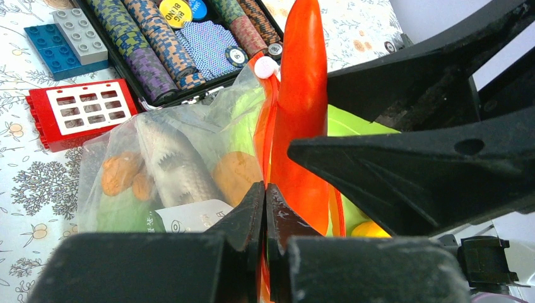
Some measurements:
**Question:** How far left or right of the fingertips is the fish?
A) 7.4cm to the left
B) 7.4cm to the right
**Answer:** A

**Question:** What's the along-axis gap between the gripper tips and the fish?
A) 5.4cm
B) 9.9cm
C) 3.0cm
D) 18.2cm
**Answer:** A

